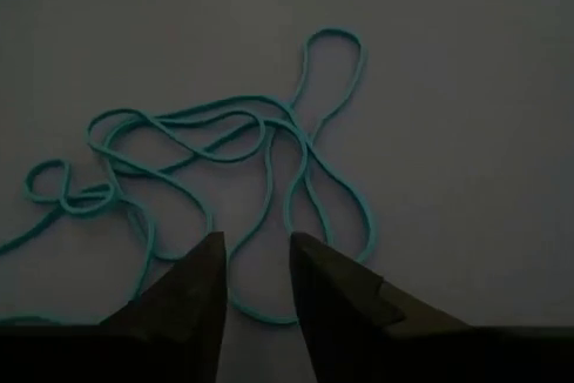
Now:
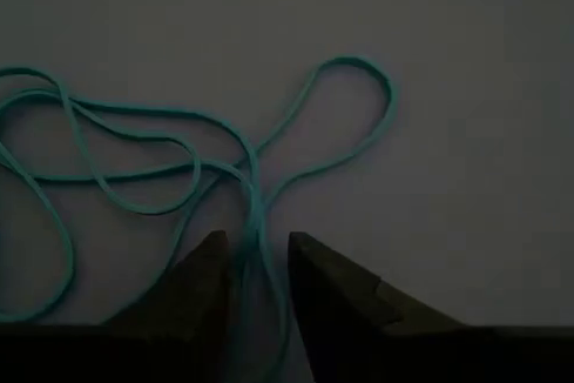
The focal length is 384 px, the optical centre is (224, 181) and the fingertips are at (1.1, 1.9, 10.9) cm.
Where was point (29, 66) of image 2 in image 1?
[121, 104]
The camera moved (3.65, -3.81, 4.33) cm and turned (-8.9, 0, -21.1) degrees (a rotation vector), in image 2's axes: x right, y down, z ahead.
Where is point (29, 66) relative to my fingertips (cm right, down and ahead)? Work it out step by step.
Match in image 1: (121, 104)
Lens distortion: small
With the camera's turn undone = (121, 104) rotated by (8.9, 0, 21.1) degrees = (163, 6)
Shift in x = 163 - 29 = 134 px
Pixels from centre = 163 - 224 = -61 px
Depth = (focal length * move right - pixels from centre * move ahead) / shift = (384 * 3.65 - (-61) * 4.33) / 134 = (1401.6 - (-264.13)) / 134 = 1665.73 / 134 = 12.4 cm
Right of the camera = (x - centre x) * depth / focal length = (29 - 224) * 12.4 / 384 = -6.3 cm
Down from the camera = (y - centre y) * depth / focal length = (66 - 181) * 12.4 / 384 = -3.7 cm
Offset = (right, down, depth) - fingertips = (-6.3, -3.7, 12.4) - (1.1, 1.9, 10.9) = (-7.4, -5.6, 1.5) cm
Between the fingers? no
